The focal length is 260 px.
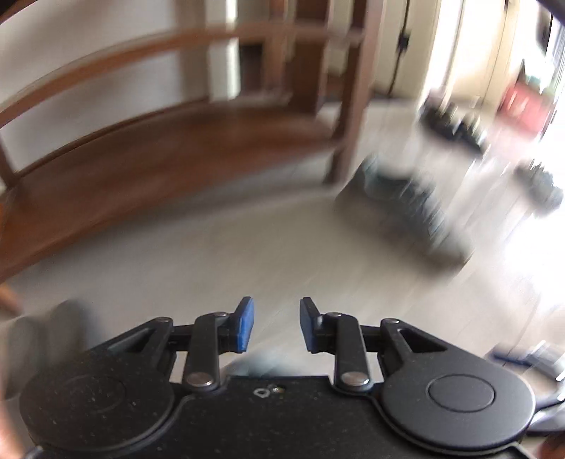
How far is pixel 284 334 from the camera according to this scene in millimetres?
319

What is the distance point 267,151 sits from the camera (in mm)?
404

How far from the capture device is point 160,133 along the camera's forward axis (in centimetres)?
43.4

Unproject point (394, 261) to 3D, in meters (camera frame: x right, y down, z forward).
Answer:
(0.190, 0.032, 0.409)

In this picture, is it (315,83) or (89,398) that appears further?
(315,83)

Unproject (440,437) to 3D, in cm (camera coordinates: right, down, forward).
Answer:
(3.4, 4.1, 3.6)

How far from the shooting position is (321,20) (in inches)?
12.91

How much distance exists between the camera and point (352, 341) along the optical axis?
80 mm

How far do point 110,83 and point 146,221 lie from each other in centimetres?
34.8

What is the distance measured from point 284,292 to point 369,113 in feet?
2.611

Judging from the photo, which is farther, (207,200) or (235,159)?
(207,200)

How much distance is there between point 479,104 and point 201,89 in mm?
1821

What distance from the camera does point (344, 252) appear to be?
1.354ft

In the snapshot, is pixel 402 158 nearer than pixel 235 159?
No

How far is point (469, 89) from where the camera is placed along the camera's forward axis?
3.592 feet

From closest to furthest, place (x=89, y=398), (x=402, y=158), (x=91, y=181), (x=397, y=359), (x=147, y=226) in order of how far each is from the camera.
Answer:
(x=89, y=398) → (x=397, y=359) → (x=91, y=181) → (x=147, y=226) → (x=402, y=158)

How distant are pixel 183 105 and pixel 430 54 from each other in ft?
3.200

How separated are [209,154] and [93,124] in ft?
1.192

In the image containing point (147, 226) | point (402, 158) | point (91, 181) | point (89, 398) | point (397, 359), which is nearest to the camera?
point (89, 398)

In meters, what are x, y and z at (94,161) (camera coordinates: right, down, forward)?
(-0.327, -0.143, 0.372)

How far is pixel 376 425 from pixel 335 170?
443 millimetres

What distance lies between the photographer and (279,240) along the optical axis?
41.9 centimetres

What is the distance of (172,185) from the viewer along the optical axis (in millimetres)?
333
